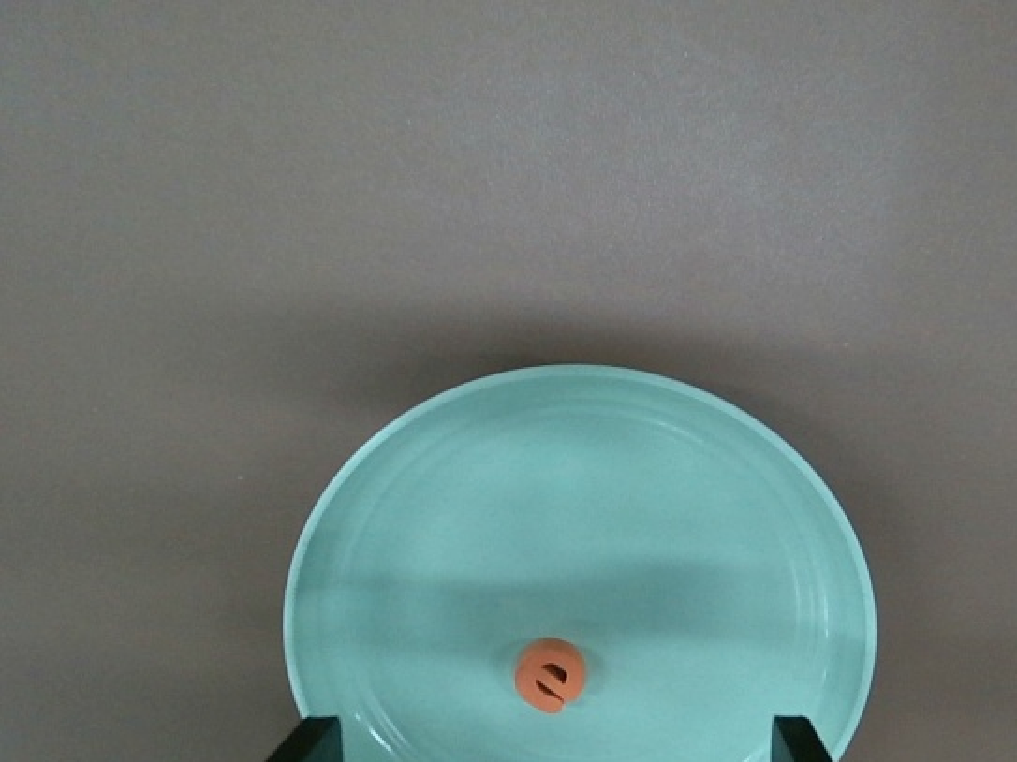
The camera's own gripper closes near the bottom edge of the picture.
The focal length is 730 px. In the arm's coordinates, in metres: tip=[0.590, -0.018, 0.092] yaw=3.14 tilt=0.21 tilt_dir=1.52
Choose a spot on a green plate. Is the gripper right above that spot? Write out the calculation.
Green plate: at (583, 487)
Going straight down, the gripper lands at: (578, 553)
Error right in the image ≈ 0.002 m
Error up in the image ≈ 0.025 m
Image right, in the arm's axes = (cos(yaw), sin(yaw)) = (cos(3.14), sin(3.14)) = (-1.000, 0.002)
Image up, in the arm's axes = (-sin(yaw), cos(yaw)) = (-0.002, -1.000)
Move = error right × image right + error up × image up = 0.002 × (-1.000, 0.002) + 0.025 × (-0.002, -1.000) = (-0.002, -0.025) m
Target = tip + move = (0.590, -0.018) + (-0.002, -0.025) = (0.588, -0.043) m
Distance to move = √((-0.002)² + (-0.025)²) = 0.025 m
Lined up (within 0.02 m)? 0.025 ≥ 0.02, so no
